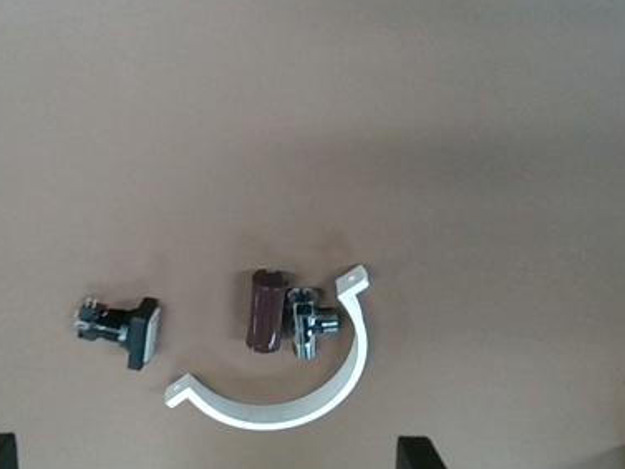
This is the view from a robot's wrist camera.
what depth is the surface at (216, 9) at Answer: 42.4 cm
How far is the surface at (544, 43) from where the picture was taken? Answer: 46.1 cm
Is it more than 91 cm from the camera to the surface at (143, 103)? Answer yes or no. Answer: no
What's the depth to the surface at (624, 337)? Answer: 57.5 cm
